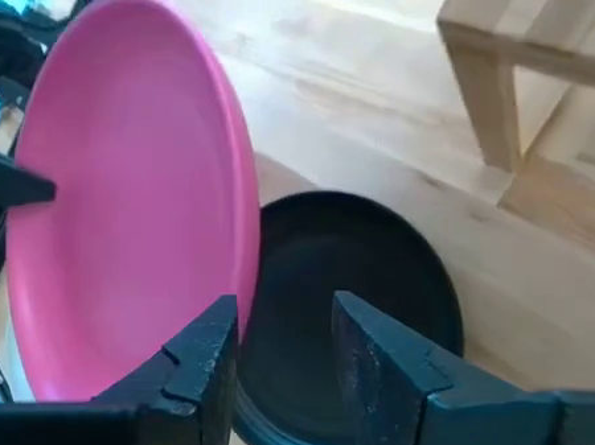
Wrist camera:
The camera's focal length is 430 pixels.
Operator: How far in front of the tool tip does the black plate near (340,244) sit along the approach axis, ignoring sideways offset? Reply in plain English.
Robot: Along where the gripper points, the separation between its tips and the black plate near (340,244) is 7.8 inches.
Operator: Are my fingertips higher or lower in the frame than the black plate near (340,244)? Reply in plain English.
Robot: The fingertips are lower in the frame.
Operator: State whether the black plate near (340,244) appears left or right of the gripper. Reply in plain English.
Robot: The side of the gripper that the black plate near (340,244) is on is the right.
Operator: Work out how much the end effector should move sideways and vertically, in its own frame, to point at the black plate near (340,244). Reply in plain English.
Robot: The in-plane displacement from the gripper axis to the black plate near (340,244) amounts to 2.3 inches to the right and 2.3 inches down.
